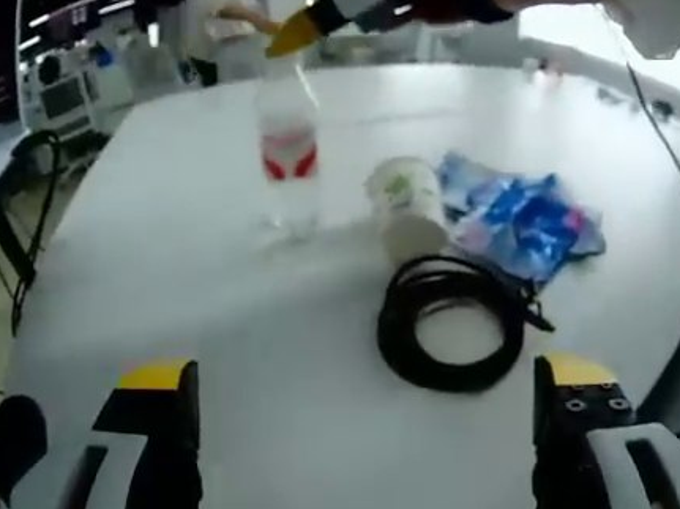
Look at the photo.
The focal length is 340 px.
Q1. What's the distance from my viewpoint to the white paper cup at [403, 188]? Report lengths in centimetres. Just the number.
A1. 28

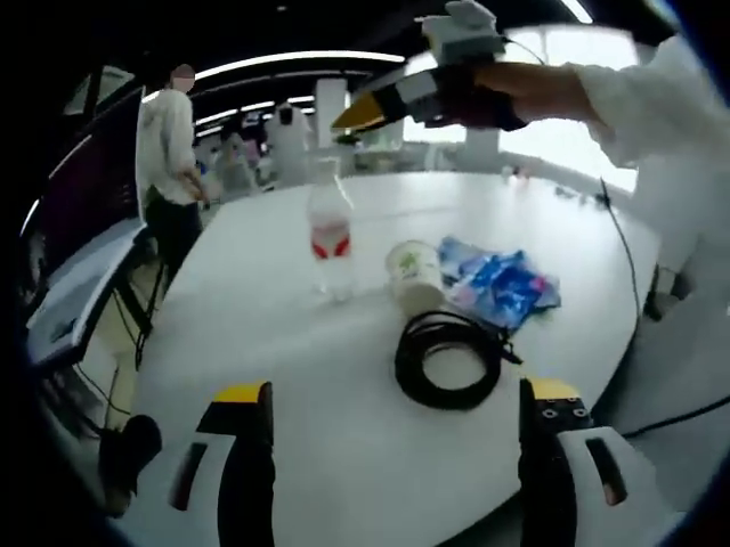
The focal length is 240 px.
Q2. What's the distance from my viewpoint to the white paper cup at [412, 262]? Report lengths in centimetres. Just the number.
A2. 28

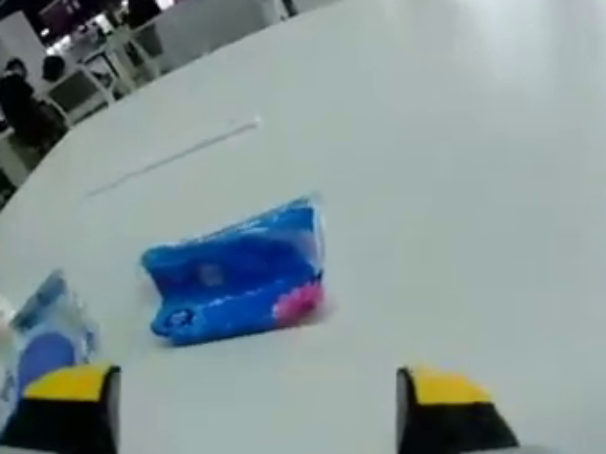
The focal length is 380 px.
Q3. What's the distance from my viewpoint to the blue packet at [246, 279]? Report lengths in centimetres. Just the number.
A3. 26

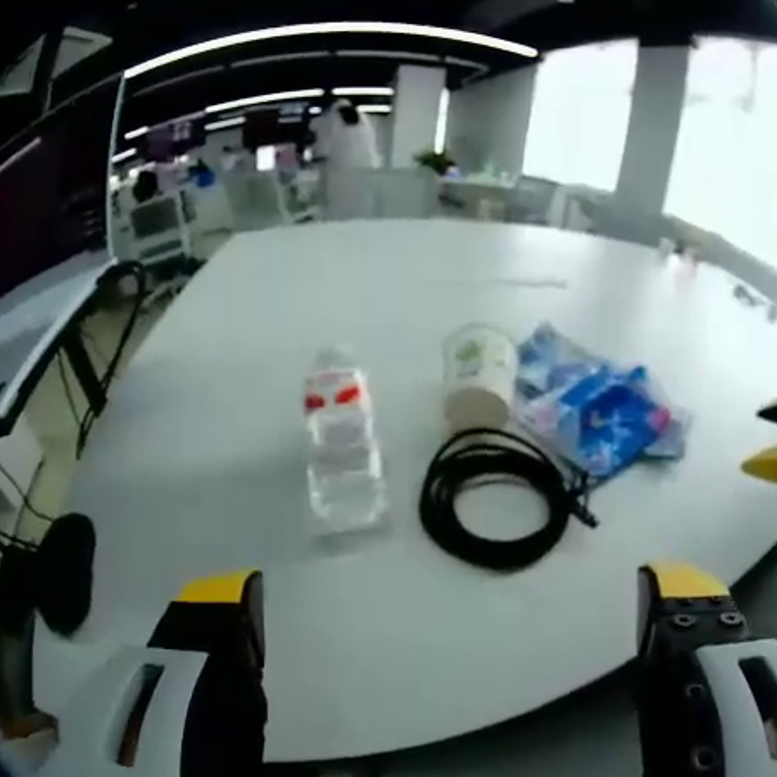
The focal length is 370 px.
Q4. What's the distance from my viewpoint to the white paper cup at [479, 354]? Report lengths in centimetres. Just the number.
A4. 30

